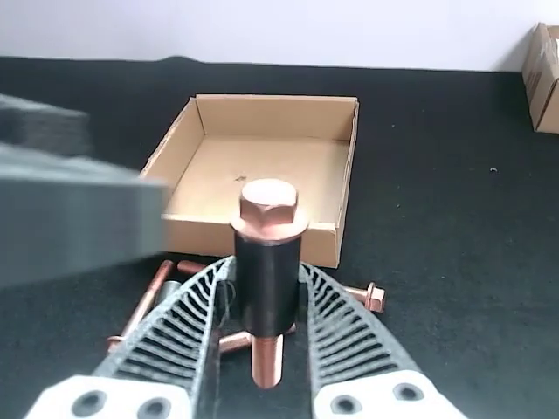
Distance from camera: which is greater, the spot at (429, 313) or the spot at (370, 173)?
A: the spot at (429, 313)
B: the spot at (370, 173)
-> B: the spot at (370, 173)
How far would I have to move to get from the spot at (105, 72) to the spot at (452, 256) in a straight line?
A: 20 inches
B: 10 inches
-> A: 20 inches
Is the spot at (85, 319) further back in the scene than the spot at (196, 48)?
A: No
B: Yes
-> A: No
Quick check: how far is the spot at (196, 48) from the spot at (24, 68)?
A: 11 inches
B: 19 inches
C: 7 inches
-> A: 11 inches
